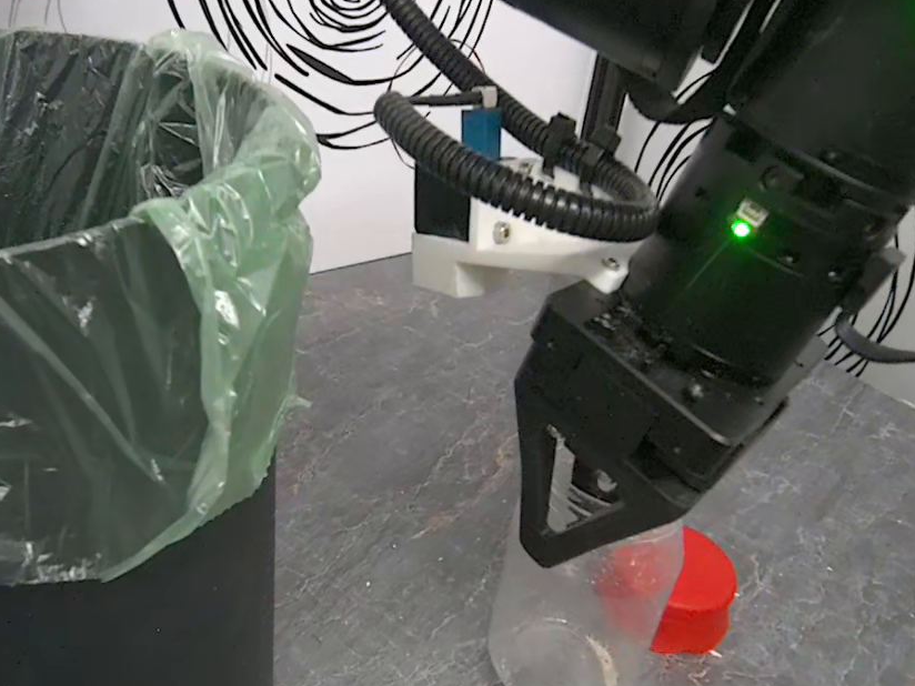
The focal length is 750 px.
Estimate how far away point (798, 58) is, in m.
0.18
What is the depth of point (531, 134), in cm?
22.6
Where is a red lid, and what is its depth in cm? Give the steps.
Position in the image: (694, 624)
Opposite edges: (685, 653), (716, 546)
Span in the image = sqrt((716 - 685)^2 + (653 - 546)^2) = 111 px
Real span: about 5.9 cm
Depth = focal length * real span / span in the image = 750 * 5.9 / 111 = 39.9 cm
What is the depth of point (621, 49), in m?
0.19
